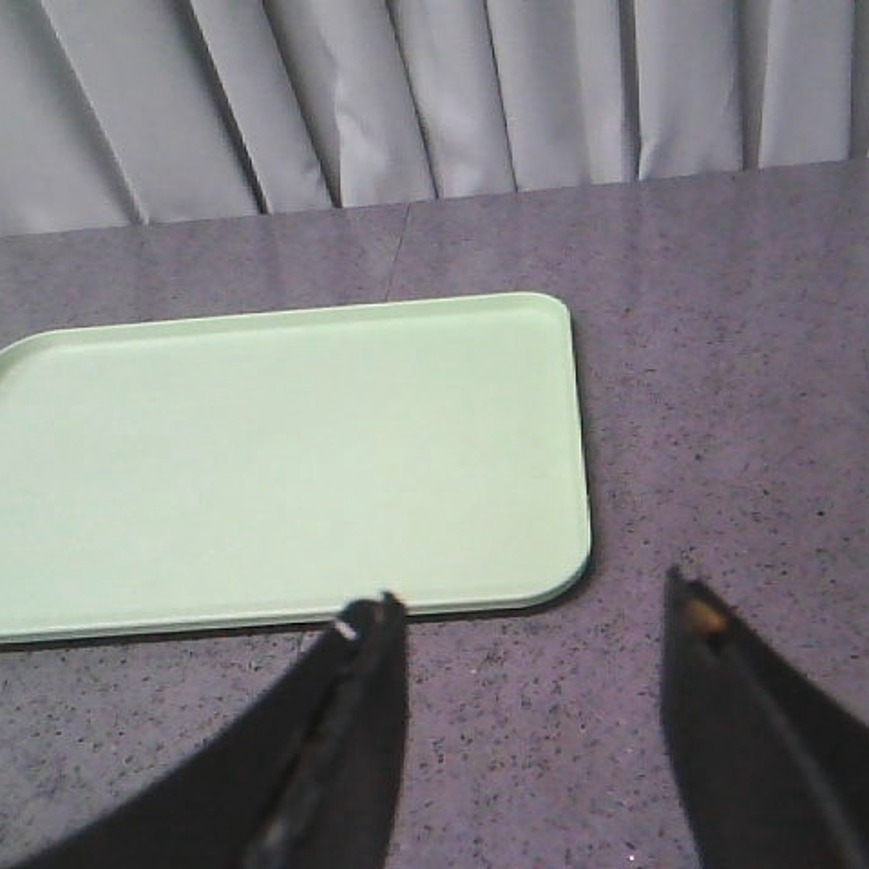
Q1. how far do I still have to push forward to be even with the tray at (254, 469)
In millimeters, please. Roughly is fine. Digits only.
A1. 336

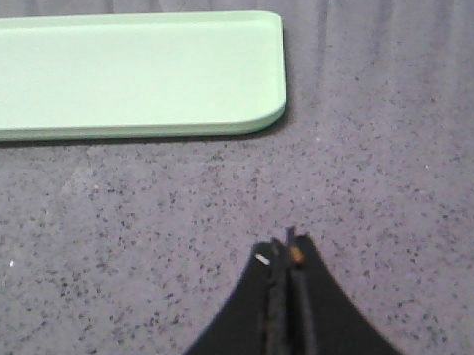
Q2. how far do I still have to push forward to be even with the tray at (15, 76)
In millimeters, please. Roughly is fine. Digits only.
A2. 310

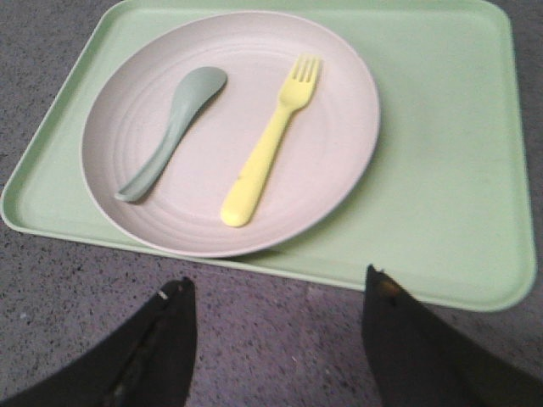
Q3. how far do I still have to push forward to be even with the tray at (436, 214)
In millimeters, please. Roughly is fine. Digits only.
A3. 159

